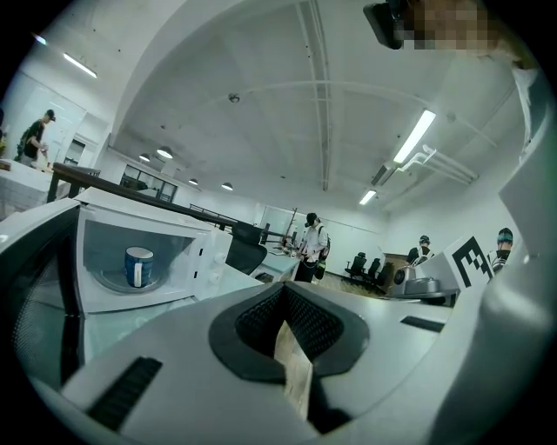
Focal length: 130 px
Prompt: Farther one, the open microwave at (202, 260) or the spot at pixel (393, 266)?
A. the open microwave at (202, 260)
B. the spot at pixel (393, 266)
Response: B

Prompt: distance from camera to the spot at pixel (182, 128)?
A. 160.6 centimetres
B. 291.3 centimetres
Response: B

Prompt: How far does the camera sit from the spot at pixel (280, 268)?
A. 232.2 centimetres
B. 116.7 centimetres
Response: B

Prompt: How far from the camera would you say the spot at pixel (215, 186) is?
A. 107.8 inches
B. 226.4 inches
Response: B

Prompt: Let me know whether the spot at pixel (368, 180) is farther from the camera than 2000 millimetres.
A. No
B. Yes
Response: B

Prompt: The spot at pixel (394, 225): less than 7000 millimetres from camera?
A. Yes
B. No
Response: A

